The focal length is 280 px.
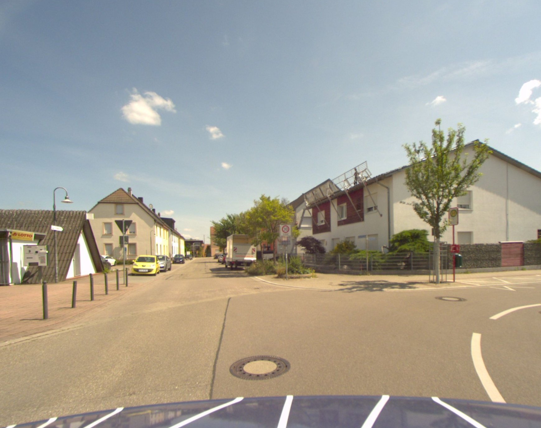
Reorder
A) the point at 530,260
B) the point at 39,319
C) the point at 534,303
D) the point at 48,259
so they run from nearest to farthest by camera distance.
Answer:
the point at 39,319 → the point at 534,303 → the point at 48,259 → the point at 530,260

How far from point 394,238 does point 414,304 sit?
958 cm

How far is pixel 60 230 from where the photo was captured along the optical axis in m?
15.5

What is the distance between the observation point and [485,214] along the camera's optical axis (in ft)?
62.8

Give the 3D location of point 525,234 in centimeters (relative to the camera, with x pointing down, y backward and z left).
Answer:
(151, -1978, -1904)

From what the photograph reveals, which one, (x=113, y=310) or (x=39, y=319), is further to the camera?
(x=113, y=310)

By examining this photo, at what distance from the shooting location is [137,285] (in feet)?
49.2

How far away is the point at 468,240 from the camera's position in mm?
18783

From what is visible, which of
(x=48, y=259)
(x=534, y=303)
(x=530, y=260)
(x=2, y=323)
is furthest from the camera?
(x=530, y=260)

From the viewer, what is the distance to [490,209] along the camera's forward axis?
1931cm

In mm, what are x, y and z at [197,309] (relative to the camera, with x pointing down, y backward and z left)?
(2722, -7876, 2030)

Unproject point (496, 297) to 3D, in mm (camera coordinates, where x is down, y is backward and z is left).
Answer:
(2759, -8594, -7552)

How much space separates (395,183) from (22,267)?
21197 millimetres

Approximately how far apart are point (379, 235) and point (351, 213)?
4.35 meters

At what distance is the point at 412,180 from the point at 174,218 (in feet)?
204

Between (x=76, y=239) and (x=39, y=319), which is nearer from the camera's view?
(x=39, y=319)

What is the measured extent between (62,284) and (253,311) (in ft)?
42.3

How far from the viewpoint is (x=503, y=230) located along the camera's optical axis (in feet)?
63.4

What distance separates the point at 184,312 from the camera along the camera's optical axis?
24.8 feet

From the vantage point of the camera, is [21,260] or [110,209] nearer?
[21,260]

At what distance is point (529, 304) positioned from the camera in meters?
7.61

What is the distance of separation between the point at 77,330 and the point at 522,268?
21934 millimetres

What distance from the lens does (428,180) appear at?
35.1 ft
